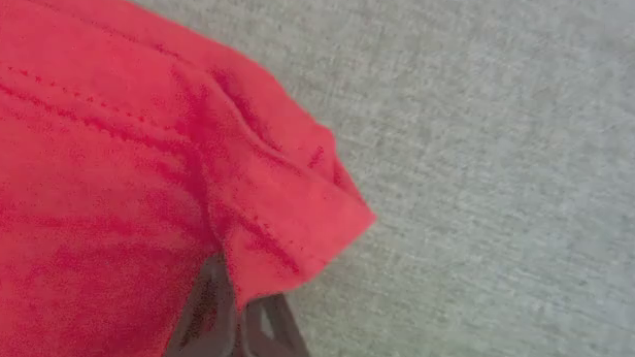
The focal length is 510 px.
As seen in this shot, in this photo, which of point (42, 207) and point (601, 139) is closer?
point (42, 207)

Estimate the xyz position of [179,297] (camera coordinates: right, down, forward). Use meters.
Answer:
(-0.026, 0.023, 0.094)

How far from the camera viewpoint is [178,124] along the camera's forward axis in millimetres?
96

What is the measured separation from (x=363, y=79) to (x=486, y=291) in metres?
0.047

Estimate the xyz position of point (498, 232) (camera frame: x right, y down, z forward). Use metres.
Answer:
(0.035, 0.011, 0.106)

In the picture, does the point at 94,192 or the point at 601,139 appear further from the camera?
the point at 601,139

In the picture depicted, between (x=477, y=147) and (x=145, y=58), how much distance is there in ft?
0.217

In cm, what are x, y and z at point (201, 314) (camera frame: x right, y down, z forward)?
(-2.0, 2.3, 8.4)

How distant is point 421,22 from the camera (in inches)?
4.23

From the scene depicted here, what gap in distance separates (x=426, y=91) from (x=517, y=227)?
0.032 metres

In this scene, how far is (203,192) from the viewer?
0.316 feet

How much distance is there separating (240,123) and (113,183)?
2.7cm

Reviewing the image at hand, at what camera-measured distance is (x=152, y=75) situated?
9.5 cm

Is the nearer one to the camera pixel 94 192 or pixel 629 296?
pixel 94 192

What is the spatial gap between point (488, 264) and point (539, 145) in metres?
0.026

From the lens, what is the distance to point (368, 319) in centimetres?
9.8

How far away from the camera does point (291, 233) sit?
0.094 m

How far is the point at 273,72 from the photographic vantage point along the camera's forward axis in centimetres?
10.1

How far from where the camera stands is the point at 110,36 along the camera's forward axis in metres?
0.094

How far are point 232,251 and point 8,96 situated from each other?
0.052 meters

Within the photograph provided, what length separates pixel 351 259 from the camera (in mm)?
99
